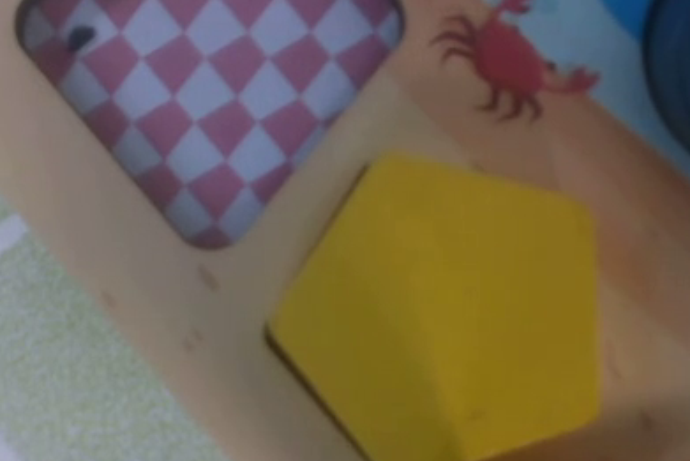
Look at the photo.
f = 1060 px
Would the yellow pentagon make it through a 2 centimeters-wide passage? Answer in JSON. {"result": false}
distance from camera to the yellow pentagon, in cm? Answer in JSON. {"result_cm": 11.9}
